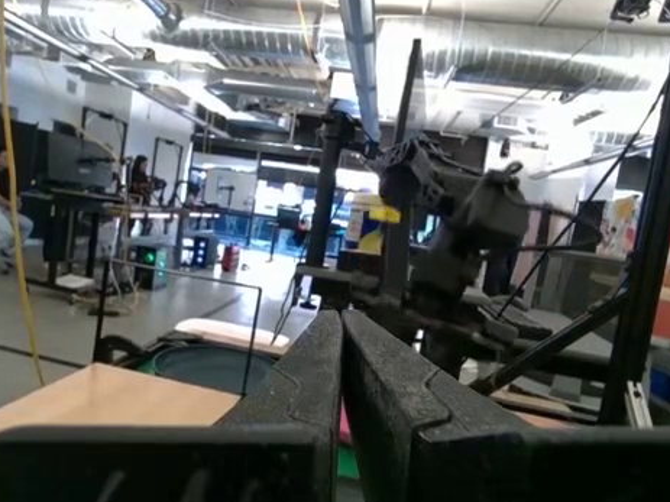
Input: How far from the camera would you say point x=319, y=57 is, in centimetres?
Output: Close to 380.1 centimetres.
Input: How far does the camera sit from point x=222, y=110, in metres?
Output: 4.876 metres, roughly.
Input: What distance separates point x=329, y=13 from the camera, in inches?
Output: Point x=329, y=13 sits about 142.0 inches away.
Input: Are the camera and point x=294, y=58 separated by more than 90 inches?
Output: Yep
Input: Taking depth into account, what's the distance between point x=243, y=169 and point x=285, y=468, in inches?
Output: Straight line: 194.7 inches.
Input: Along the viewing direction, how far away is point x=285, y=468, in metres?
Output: The camera is 0.034 metres from point x=285, y=468.
